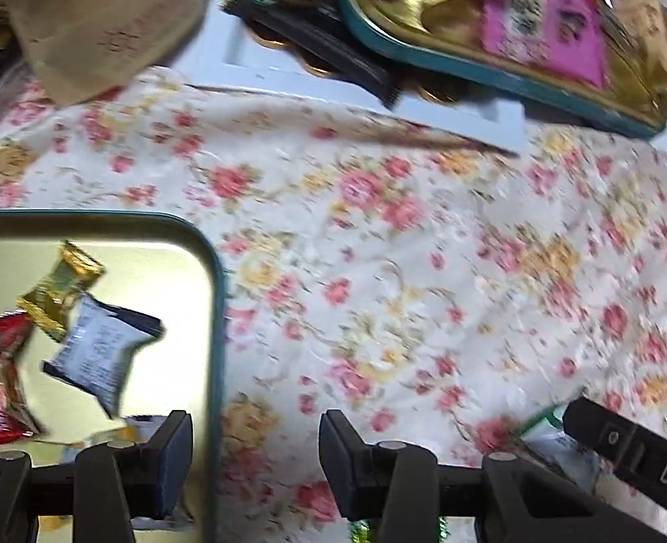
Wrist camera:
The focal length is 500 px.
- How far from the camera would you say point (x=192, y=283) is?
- 26.7 cm
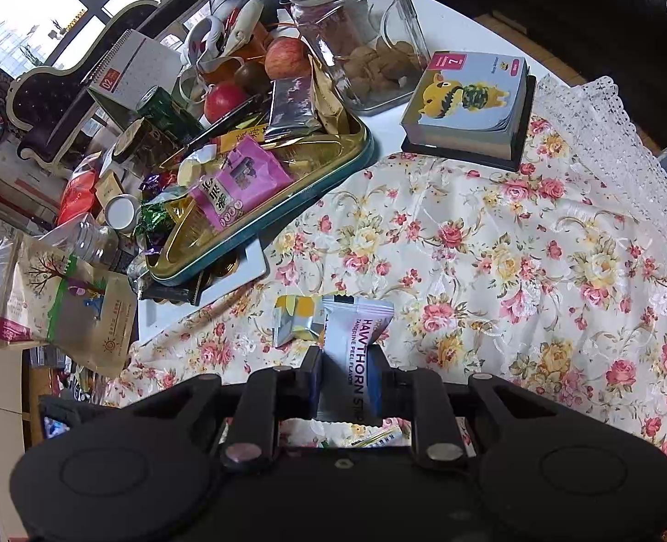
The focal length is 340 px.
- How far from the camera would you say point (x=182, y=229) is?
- 35.2 cm
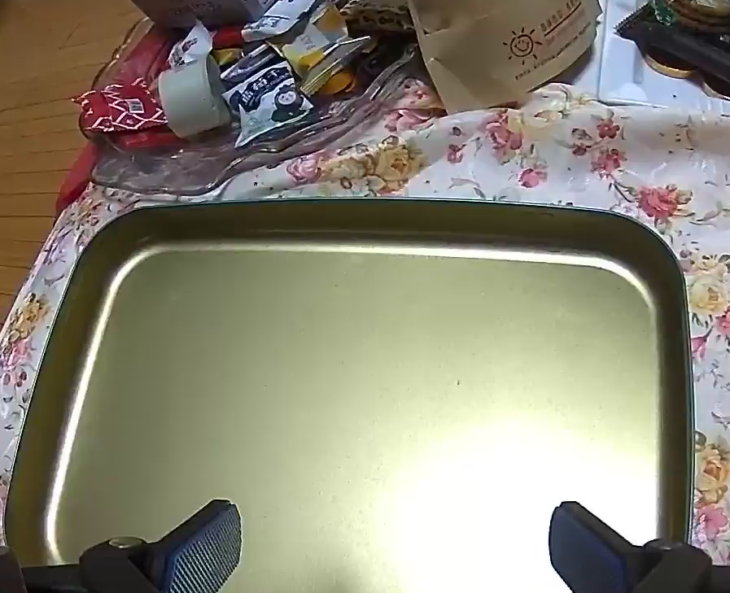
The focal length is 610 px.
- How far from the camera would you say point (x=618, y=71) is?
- 31.7 cm
